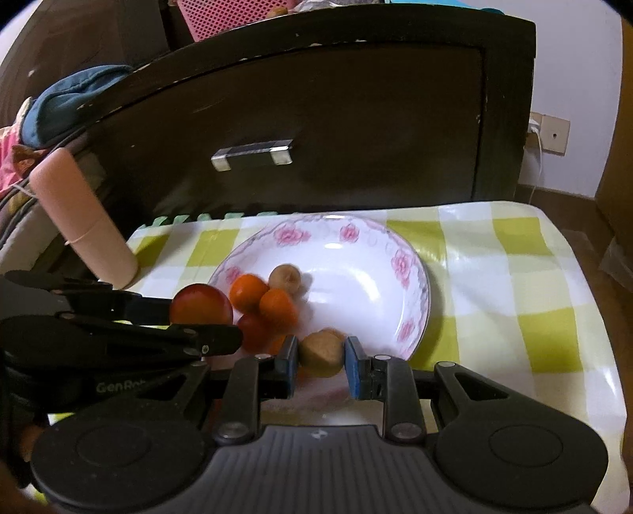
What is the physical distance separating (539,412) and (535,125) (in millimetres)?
679

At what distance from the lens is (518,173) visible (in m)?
0.231

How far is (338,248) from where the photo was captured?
0.272 meters

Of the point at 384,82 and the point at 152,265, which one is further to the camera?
the point at 152,265

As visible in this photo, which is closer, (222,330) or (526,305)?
(222,330)

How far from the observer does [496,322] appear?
200 mm

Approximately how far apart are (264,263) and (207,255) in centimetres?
9.1

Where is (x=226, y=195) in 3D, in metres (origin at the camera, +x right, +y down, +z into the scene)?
(-0.114, -0.099, 0.345)

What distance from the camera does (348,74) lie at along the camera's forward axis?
210 millimetres

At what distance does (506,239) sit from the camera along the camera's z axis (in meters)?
0.240

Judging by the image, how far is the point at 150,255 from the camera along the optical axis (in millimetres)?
346

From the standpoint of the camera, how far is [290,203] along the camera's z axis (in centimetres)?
33.4

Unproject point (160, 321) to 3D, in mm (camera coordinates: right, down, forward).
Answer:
(-111, 33, 185)

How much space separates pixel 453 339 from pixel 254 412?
7.20 inches

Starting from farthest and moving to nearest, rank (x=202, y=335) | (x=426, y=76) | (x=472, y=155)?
(x=472, y=155)
(x=426, y=76)
(x=202, y=335)

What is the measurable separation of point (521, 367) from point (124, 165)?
51.1cm

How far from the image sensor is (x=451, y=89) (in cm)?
19.5

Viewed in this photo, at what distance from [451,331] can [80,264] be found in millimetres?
490

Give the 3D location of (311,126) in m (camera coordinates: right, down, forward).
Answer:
(-0.007, -0.142, 0.257)

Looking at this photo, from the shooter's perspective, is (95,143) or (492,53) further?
(95,143)

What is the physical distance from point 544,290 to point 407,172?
0.172 m

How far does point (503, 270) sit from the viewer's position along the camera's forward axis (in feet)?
0.732

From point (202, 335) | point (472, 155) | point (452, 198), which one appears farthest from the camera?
point (452, 198)
